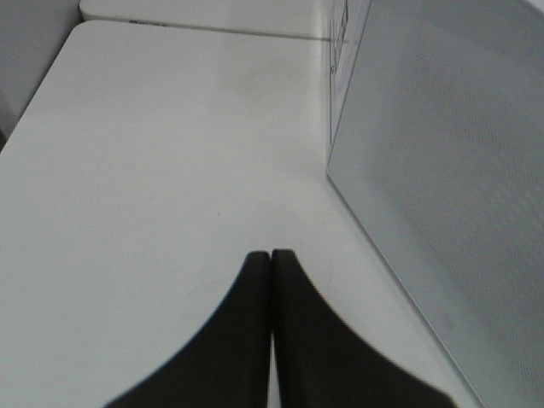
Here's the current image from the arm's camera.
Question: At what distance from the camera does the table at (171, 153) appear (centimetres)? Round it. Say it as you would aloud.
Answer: forty-six centimetres

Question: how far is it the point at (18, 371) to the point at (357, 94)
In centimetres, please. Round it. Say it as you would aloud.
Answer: thirty-four centimetres

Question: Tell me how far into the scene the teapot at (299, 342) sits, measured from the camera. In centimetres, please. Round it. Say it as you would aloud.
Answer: not in the image

